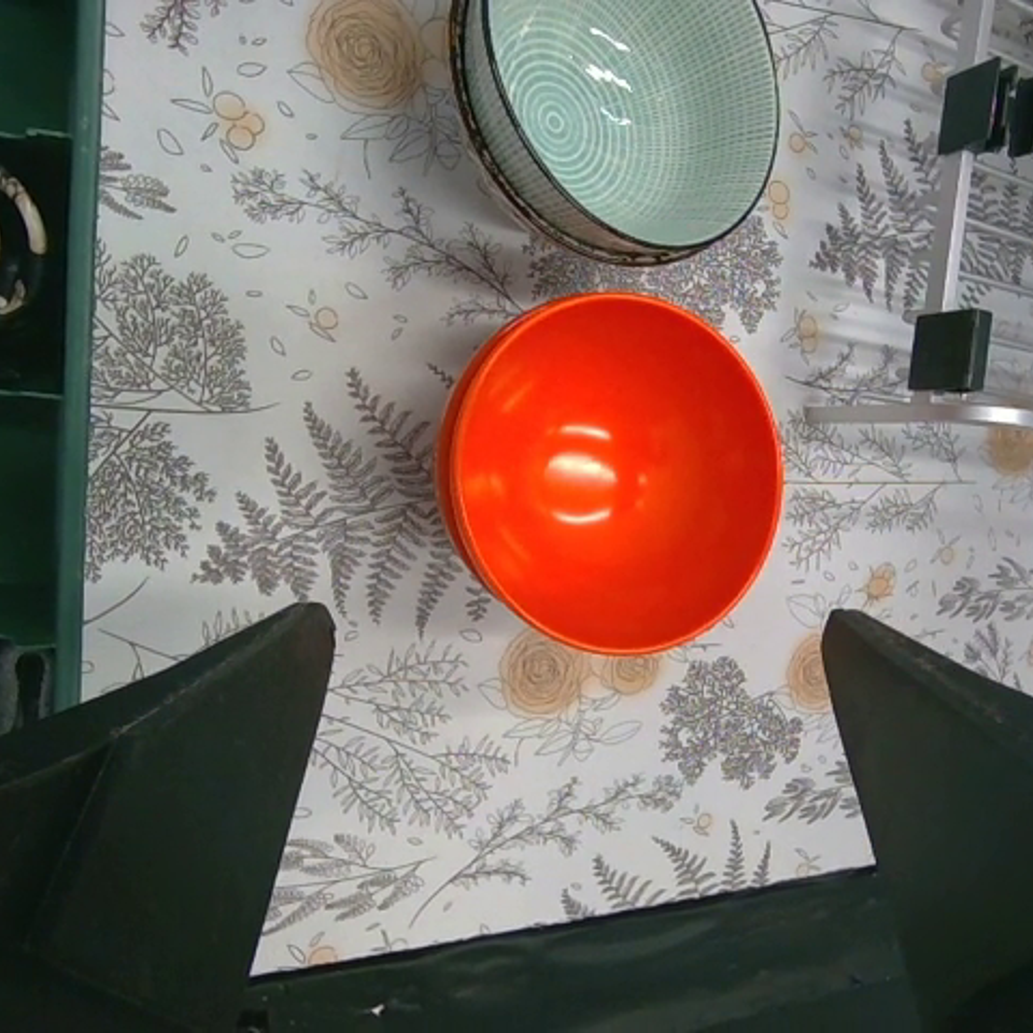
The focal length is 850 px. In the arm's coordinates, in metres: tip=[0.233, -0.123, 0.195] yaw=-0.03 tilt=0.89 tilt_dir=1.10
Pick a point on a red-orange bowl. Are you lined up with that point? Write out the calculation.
Red-orange bowl: at (616, 457)
Spot straight below the gripper: (351, 531)
Offset right in the picture ≈ 0.088 m
Offset up in the picture ≈ 0.027 m
Picture right, in the arm's axes = (cos(yaw), sin(yaw)) = (cos(-0.03), sin(-0.03)) = (1.000, -0.030)
Picture up, in the arm's axes = (-sin(yaw), cos(yaw)) = (0.030, 1.000)
Move = offset right · picture right + offset up · picture up = 0.088 · (1.000, -0.030) + 0.027 · (0.030, 1.000) = (0.089, 0.024) m
New position = tip + move = (0.233, -0.123) + (0.089, 0.024) = (0.322, -0.099) m
Distance to move = √(0.089² + 0.024²) = 0.092 m
Lined up (within 0.02 m)? 0.092 ≥ 0.02, so no
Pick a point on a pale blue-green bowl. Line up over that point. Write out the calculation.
Pale blue-green bowl: at (623, 117)
Spot straight below the gripper: (351, 531)
Offset right in the picture ≈ 0.091 m
Offset up in the picture ≈ 0.148 m
Picture right, in the arm's axes = (cos(yaw), sin(yaw)) = (cos(-0.03), sin(-0.03)) = (1.000, -0.030)
Picture up, in the arm's axes = (-sin(yaw), cos(yaw)) = (0.030, 1.000)
Move = offset right · picture right + offset up · picture up = 0.091 · (1.000, -0.030) + 0.148 · (0.030, 1.000) = (0.095, 0.145) m
New position = tip + move = (0.233, -0.123) + (0.095, 0.145) = (0.328, 0.022) m
Distance to move = √(0.095² + 0.145²) = 0.173 m
Lined up already (within 0.02 m)? 0.173 ≥ 0.02, so no
